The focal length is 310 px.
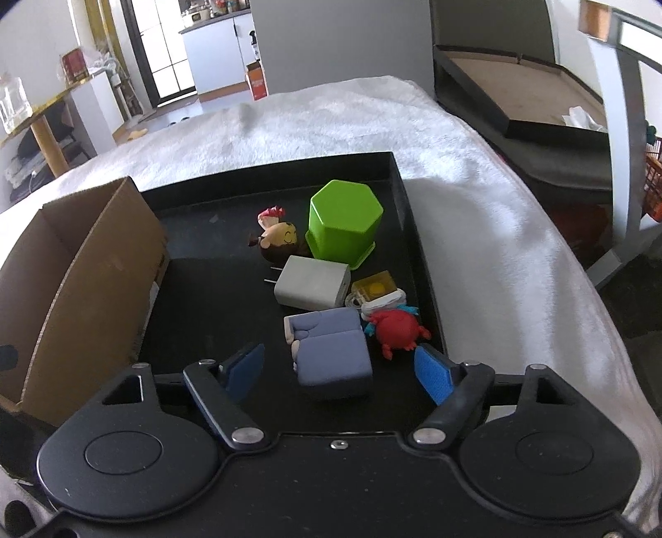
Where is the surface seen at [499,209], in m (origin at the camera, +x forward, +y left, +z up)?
(0.238, -0.139, 0.055)

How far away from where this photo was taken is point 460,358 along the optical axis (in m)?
0.164

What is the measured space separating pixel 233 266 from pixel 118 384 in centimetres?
17.3

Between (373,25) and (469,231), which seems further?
(373,25)

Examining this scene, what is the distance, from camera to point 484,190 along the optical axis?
0.259m

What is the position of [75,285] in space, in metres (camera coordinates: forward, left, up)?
(0.131, 0.152, -0.007)

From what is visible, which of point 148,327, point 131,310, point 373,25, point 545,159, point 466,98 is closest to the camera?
point 131,310

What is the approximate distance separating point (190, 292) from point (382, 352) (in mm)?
155

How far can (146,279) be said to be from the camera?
200 mm

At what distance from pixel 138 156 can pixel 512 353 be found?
2.143ft

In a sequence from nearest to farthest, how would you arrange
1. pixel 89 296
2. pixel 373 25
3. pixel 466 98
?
pixel 89 296, pixel 466 98, pixel 373 25

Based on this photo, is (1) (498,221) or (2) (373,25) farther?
(2) (373,25)

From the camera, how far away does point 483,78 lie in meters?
0.454

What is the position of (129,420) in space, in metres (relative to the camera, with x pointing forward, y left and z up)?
(0.053, 0.047, -0.034)

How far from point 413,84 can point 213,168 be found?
405 millimetres

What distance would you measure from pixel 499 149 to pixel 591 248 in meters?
0.284

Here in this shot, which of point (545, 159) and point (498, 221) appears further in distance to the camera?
point (545, 159)

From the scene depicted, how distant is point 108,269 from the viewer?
0.161m

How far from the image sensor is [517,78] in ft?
1.542

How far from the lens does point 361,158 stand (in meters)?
0.270

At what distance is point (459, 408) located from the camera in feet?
0.219

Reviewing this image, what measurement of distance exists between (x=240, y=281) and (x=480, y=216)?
201 millimetres

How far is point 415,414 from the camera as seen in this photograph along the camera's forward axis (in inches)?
5.97
